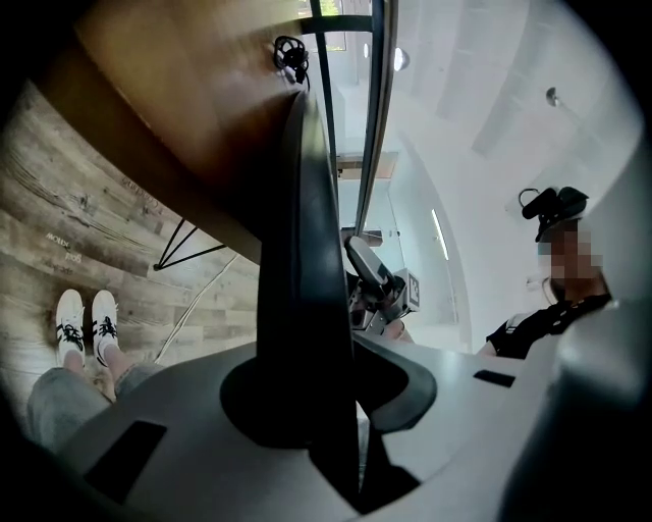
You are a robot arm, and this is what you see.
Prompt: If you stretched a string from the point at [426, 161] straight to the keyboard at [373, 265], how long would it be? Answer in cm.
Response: 287.2

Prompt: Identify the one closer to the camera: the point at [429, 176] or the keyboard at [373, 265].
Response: keyboard at [373, 265]

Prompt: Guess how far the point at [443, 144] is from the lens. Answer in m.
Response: 2.108

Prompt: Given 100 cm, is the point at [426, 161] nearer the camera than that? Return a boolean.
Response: false

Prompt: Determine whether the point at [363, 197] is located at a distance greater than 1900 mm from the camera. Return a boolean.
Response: false

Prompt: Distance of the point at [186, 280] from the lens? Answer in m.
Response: 0.668

